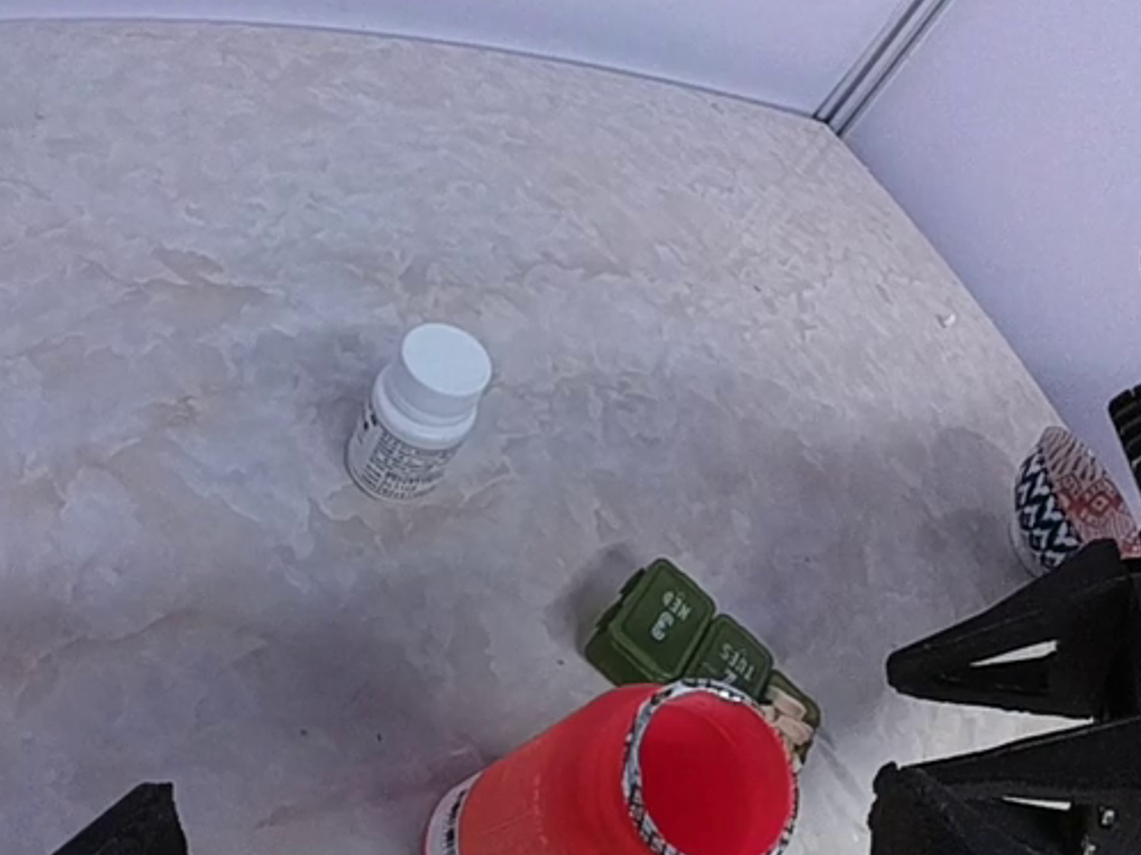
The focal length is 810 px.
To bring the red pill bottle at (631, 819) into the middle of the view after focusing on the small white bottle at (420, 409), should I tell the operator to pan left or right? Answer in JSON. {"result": "right"}
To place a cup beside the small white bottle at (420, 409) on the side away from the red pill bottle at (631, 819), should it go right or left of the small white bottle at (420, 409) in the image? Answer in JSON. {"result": "left"}
